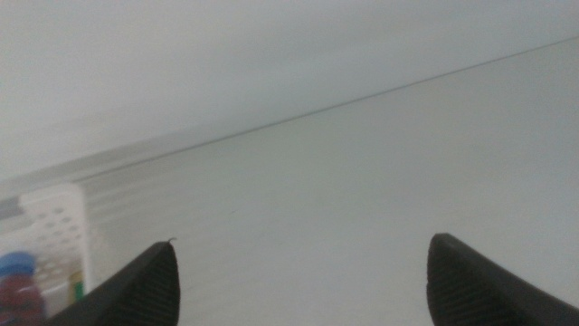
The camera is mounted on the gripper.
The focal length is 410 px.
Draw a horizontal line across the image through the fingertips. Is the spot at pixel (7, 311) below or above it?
below
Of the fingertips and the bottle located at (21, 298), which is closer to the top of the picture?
the fingertips
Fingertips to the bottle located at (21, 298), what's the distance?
388 millimetres
